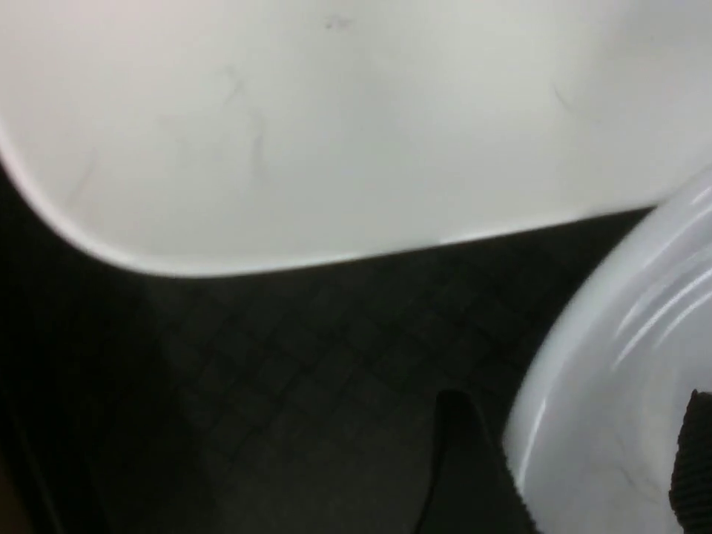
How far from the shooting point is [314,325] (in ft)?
0.511

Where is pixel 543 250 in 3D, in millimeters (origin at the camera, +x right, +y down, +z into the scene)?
(39, -4, 143)

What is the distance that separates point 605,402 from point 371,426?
55mm

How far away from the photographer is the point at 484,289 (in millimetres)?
148

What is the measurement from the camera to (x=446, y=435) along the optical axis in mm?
101

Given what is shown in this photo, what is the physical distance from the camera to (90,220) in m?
0.137

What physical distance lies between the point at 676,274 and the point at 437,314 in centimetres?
4.8

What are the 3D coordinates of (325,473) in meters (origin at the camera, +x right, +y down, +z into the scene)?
(-0.008, 0.054, 0.173)

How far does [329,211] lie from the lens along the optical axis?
141 mm

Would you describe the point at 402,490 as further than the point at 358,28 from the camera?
Yes

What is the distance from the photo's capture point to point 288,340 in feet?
0.519

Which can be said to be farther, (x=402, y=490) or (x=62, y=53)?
(x=402, y=490)

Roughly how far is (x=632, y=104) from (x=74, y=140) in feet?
0.358

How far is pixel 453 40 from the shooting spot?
12.7 centimetres

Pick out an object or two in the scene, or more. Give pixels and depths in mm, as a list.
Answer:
- dish (671,297): 135 mm
- tray (300,371): 161 mm
- plate (337,125): 134 mm

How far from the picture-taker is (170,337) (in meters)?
0.161

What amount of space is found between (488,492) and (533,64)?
0.260ft
